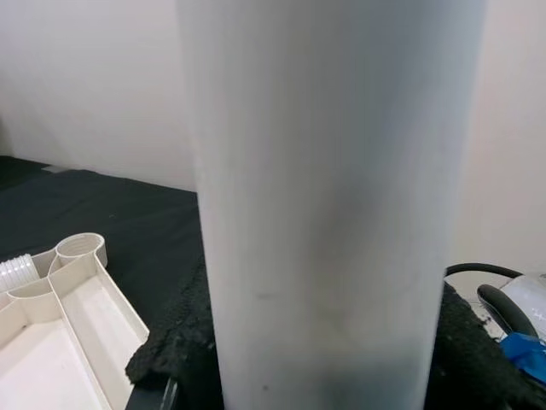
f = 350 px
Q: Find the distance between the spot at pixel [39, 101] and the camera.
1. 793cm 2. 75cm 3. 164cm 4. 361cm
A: 2.
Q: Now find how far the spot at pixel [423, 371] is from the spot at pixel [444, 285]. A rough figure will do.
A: 2cm
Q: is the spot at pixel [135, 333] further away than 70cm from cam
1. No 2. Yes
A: 1.
